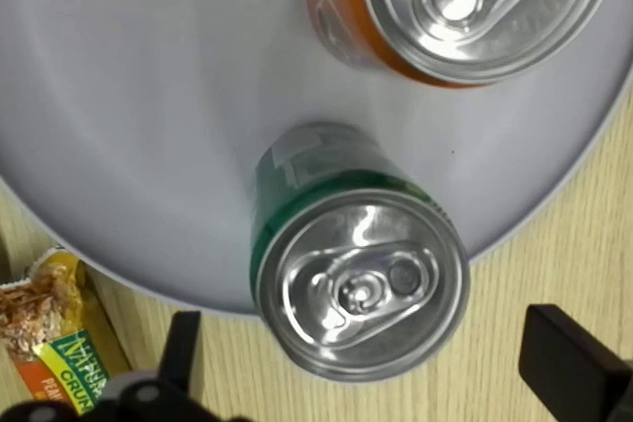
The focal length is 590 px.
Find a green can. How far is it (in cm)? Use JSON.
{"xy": [360, 267], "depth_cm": 14.9}
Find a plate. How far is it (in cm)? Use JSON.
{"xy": [128, 82], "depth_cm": 23.5}
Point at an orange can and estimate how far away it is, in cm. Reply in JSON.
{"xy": [450, 32], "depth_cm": 12.9}
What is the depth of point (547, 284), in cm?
26.4
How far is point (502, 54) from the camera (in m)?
0.131
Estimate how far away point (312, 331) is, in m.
0.154
